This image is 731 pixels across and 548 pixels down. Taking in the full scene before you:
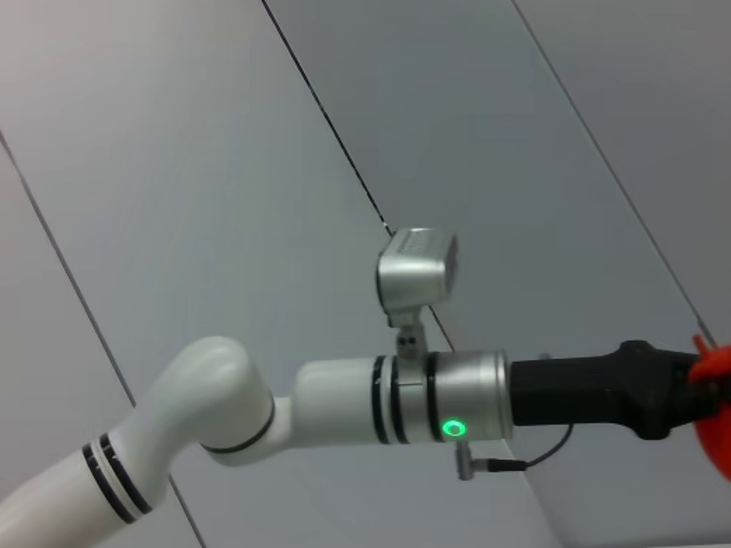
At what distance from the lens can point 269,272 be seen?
1074 millimetres

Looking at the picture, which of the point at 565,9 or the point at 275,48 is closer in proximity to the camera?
the point at 565,9

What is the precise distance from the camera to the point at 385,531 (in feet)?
3.390

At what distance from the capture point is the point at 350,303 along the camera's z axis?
1.107m

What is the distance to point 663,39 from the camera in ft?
2.275

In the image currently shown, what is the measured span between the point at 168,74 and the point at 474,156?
1.373 ft

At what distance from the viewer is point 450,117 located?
95.9 centimetres

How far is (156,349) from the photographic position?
99.3cm

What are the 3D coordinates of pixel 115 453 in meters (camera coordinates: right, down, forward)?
(-0.158, 0.114, 0.545)

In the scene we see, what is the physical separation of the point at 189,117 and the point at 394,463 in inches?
20.08

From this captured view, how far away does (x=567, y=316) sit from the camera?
0.928 meters

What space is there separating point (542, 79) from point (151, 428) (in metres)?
0.503

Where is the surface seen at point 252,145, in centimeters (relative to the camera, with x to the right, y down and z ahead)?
(-14.8, -16.9, 111.6)

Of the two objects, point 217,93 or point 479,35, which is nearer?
point 479,35

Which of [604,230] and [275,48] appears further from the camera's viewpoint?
[275,48]

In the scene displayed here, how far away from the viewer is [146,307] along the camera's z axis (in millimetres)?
1003

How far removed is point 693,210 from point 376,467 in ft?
1.681

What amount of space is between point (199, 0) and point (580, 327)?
0.661 metres

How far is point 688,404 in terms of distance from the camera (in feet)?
1.634

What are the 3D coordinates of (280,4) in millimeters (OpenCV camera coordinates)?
(-115, -365, 1159)

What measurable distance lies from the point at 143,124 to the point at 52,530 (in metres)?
0.639

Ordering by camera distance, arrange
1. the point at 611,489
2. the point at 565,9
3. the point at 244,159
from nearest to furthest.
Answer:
1. the point at 565,9
2. the point at 611,489
3. the point at 244,159

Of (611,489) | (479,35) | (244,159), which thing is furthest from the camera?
(244,159)
